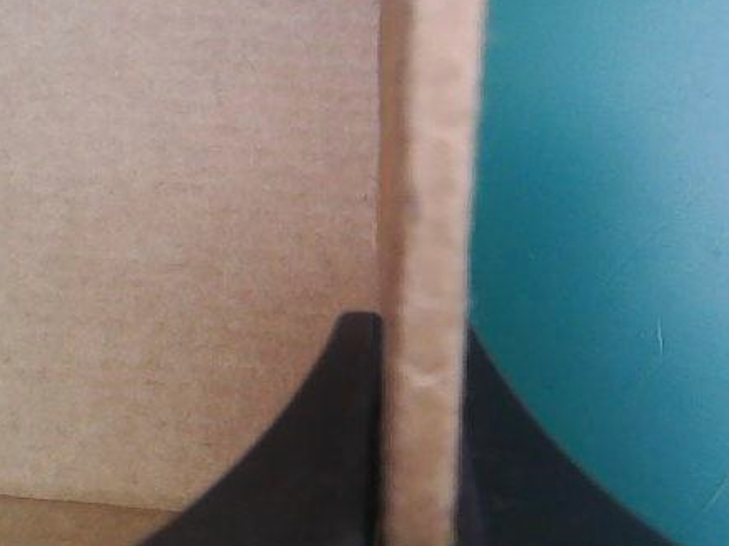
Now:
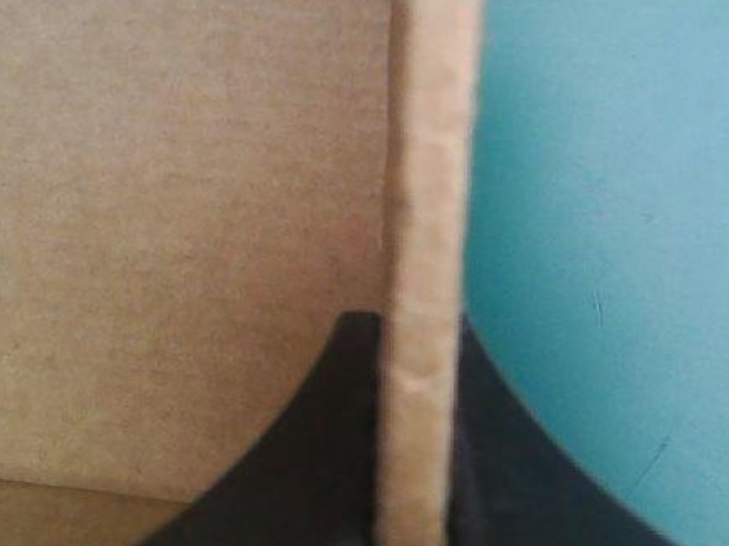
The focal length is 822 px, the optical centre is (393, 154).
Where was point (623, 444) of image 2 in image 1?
[684, 483]
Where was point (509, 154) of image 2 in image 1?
[574, 187]
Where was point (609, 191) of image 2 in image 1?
[675, 225]
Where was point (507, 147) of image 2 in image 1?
[573, 180]
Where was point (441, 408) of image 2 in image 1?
moved
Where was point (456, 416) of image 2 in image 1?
on the gripper
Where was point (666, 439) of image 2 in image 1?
out of view
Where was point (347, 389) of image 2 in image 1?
on the gripper
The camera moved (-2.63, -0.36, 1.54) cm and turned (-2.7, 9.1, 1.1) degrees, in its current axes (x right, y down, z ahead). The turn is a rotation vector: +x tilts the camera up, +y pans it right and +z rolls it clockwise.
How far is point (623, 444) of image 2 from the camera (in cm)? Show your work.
In image 1: (684, 483)
Lens distortion: small
With the camera's turn undone = (684, 483) rotated by (2.7, -9.1, -1.1) degrees = (546, 422)
Disparity in x = 546 − 623 = -77 px
Pixels from centre = 546 − 393 = 153 px
Depth = (focal length × move right − pixels from centre × move ahead) / disparity = (822 × (-2.63) − 153 × 1.54) / (-77) = (-2161.86 − 235.62) / (-77) = -2397.48 / (-77) = 31.1 cm
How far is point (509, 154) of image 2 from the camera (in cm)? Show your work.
In image 1: (574, 187)
Lens distortion: small
With the camera's turn undone = (574, 187) rotated by (2.7, -9.1, -1.1) degrees = (441, 146)
Disparity in x = 441 − 509 = -68 px
Pixels from centre = 441 − 393 = 48 px
Depth = (focal length × move right − pixels from centre × move ahead) / disparity = (822 × (-2.63) − 48 × 1.54) / (-68) = (-2161.86 − 73.92) / (-68) = -2235.78 / (-68) = 32.9 cm
